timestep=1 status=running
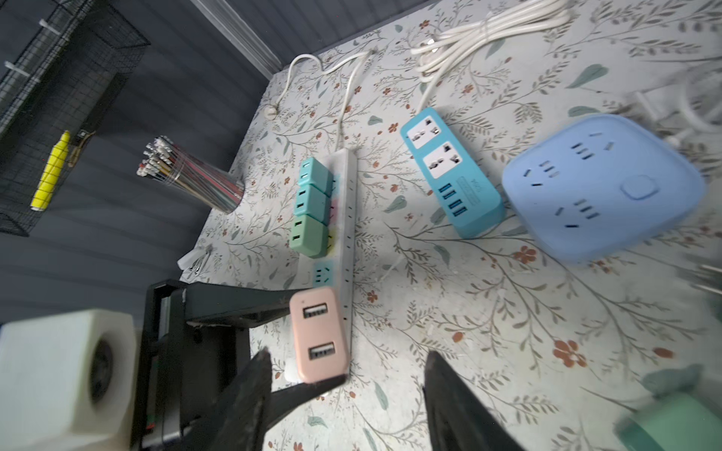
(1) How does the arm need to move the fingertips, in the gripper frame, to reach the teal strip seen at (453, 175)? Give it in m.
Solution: 0.115 meters to the right; 0.006 meters up; 0.196 meters forward
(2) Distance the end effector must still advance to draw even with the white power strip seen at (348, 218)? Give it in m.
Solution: 0.250 meters
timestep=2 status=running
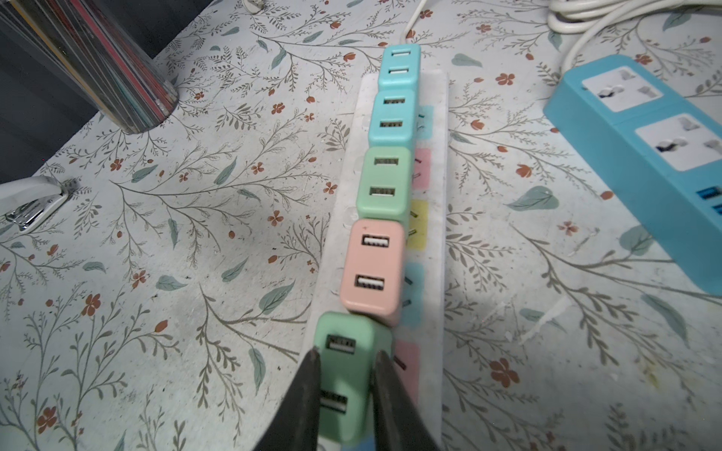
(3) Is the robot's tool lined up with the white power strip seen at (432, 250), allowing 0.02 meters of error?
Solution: no
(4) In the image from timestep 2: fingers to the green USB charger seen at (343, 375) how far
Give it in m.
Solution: 0.004 meters
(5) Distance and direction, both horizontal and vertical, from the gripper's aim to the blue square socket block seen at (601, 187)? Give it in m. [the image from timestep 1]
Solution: 0.195 meters to the right; 0.022 meters up
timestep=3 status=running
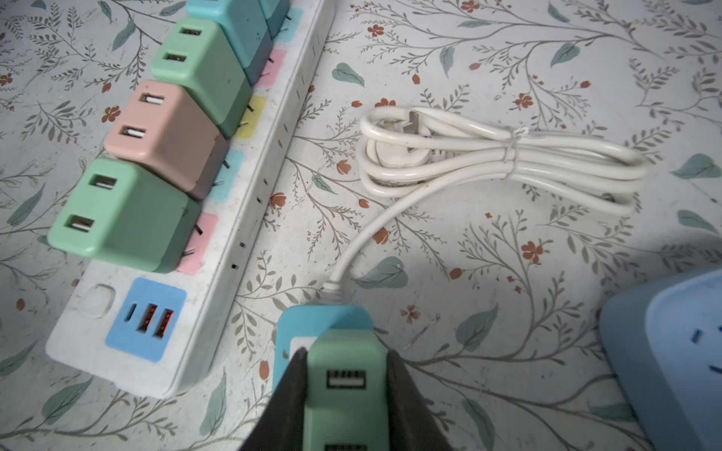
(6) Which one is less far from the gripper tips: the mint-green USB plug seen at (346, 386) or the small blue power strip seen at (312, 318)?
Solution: the mint-green USB plug
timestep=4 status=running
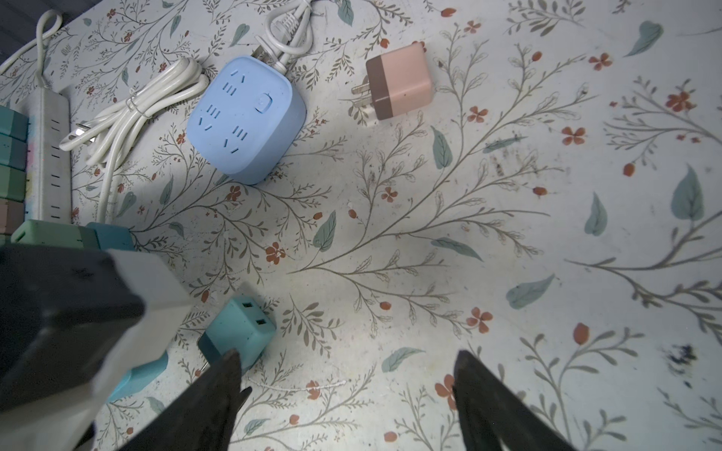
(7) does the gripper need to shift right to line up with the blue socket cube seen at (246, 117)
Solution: no
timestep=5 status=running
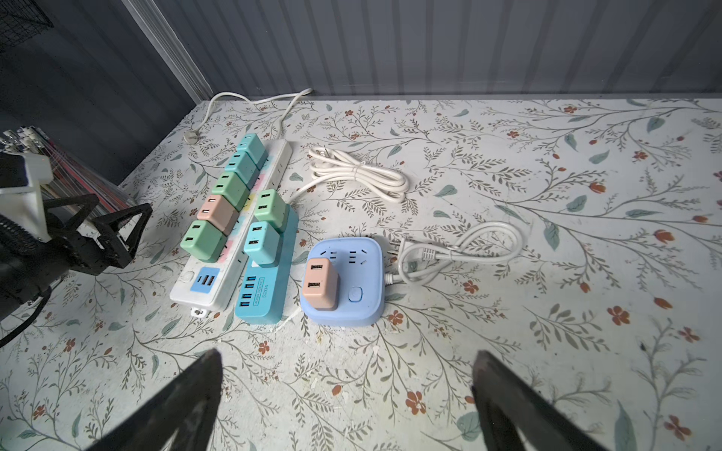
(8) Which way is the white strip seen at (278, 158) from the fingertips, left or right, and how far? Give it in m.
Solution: 0.120 meters to the left
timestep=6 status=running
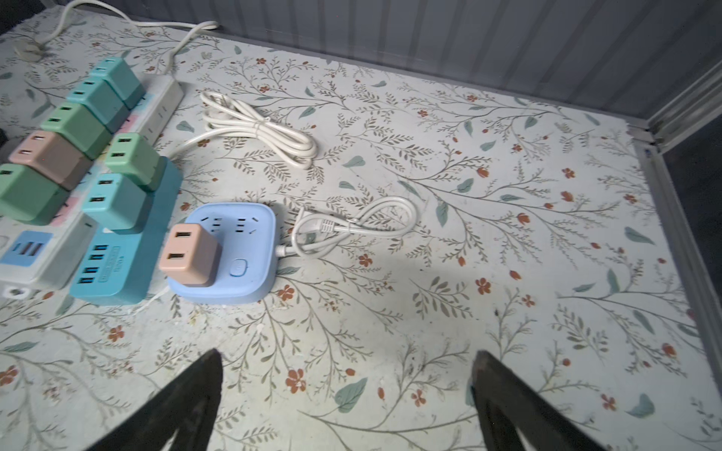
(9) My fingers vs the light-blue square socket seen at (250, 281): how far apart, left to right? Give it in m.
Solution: 0.089 meters to the left
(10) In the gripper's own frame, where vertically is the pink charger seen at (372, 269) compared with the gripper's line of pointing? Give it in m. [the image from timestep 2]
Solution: 0.020 meters up
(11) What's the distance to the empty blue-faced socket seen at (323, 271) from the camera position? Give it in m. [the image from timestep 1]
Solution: 0.327 meters
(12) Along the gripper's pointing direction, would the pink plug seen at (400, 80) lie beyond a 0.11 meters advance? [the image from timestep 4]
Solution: yes
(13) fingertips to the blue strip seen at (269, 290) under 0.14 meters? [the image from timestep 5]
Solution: no
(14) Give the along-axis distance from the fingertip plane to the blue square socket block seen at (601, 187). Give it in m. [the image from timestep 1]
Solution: 0.118 meters
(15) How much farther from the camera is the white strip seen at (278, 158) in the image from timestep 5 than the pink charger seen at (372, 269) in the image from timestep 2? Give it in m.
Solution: 0.351 meters
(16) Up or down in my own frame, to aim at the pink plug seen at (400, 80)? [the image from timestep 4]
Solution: up
